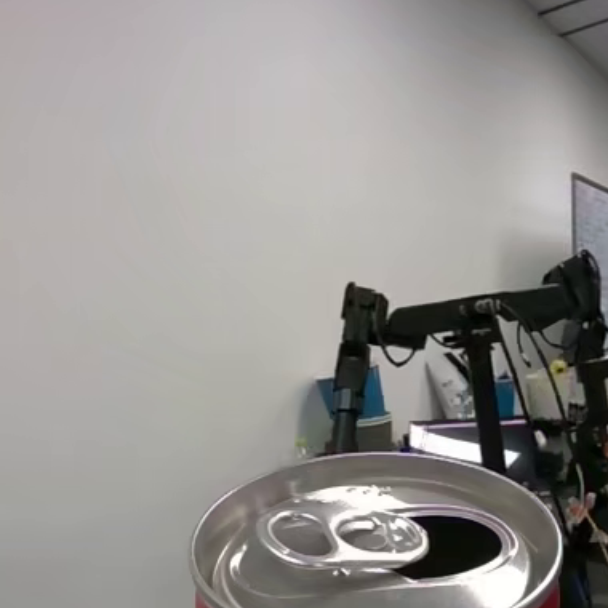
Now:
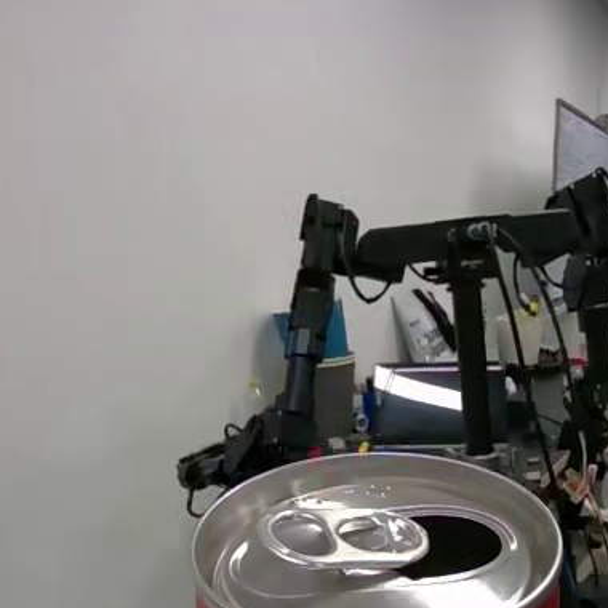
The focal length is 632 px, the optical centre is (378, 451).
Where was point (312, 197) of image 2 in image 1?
[351, 284]
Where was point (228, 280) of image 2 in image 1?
[275, 352]
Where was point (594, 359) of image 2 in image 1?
[591, 405]
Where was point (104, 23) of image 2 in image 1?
[173, 146]
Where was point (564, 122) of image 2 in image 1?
[580, 194]
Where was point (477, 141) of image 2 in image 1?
[499, 216]
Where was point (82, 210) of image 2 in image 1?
[153, 299]
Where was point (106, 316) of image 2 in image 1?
[172, 387]
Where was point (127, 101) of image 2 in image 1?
[190, 206]
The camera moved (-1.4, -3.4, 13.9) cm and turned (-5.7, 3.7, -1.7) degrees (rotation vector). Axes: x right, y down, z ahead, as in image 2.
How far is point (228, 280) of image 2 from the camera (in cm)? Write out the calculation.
Same point in image 1: (275, 352)
Lens distortion: small
Corrected for the turn = (275, 352) rotated by (5.7, -3.7, 1.7) degrees = (234, 281)
Parallax in x = 234 - 228 = 6 px, too small to triangulate
Estimated depth: about 163.1 cm
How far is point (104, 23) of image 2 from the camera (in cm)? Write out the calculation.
Same point in image 1: (173, 146)
Lens distortion: too large to triangulate
Estimated depth: about 127.2 cm
